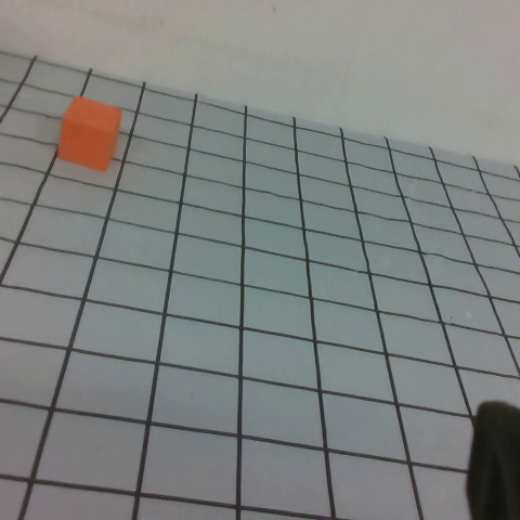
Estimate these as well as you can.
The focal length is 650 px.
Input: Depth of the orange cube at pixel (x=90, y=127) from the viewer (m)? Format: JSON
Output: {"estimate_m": 0.460}
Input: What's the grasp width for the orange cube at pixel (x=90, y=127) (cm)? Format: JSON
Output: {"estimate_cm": 3.8}
